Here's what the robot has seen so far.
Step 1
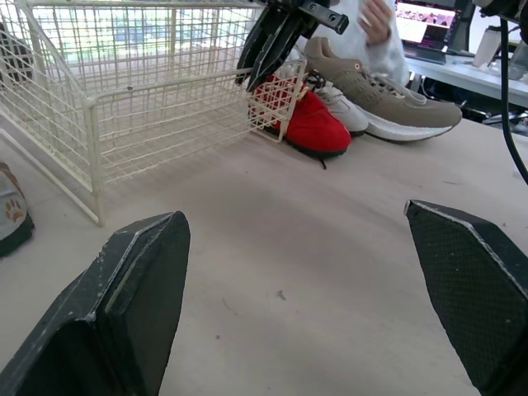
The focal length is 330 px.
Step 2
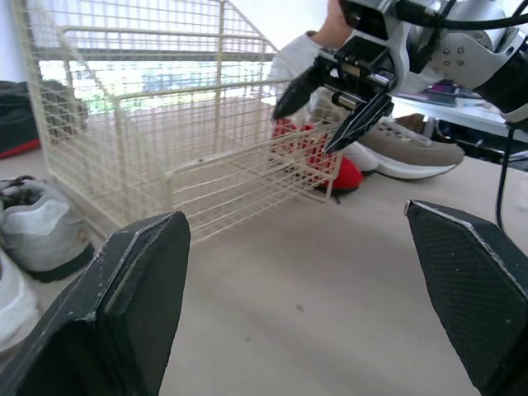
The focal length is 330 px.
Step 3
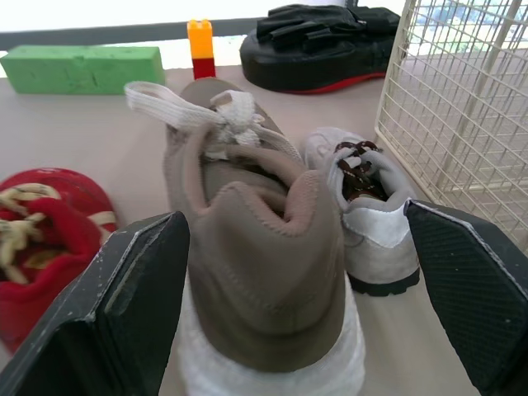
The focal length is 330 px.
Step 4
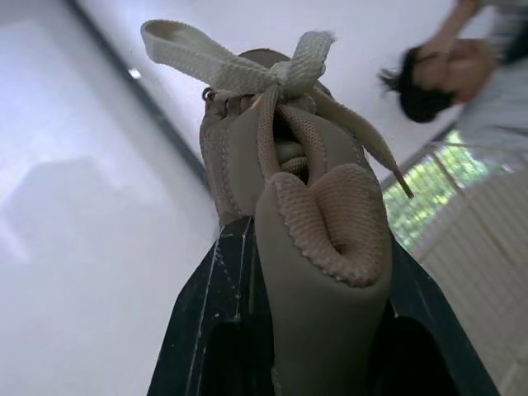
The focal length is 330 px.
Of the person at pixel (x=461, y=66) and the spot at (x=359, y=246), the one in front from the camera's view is the spot at (x=359, y=246).
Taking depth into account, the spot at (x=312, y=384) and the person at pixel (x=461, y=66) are 103.0 cm apart.
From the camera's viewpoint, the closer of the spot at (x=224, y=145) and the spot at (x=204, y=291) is the spot at (x=204, y=291).
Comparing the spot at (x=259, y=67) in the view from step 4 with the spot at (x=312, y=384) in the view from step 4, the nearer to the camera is the spot at (x=312, y=384) in the view from step 4.
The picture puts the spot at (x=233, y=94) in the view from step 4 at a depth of 10.6 cm.
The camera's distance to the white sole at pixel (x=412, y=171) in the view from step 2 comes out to 50.1 cm.
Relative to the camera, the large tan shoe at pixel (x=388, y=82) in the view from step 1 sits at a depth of 47.2 cm.
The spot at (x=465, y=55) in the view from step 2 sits 29.6 cm from the camera.
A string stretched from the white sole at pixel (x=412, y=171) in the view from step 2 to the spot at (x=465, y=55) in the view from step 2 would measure 22.8 cm.
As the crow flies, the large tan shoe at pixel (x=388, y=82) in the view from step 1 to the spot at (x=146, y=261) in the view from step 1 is 48.5 cm.
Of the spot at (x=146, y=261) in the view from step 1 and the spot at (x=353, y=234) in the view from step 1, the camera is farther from the spot at (x=353, y=234) in the view from step 1.
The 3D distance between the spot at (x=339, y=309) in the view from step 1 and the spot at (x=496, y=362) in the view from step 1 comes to 15.0 cm.
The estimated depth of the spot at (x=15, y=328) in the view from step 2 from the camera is 19.7 cm.
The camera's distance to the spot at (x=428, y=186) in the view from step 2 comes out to 49.5 cm.
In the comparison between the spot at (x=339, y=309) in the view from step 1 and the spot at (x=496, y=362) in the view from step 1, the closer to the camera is the spot at (x=496, y=362) in the view from step 1.
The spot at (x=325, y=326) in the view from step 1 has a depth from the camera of 19.6 cm.
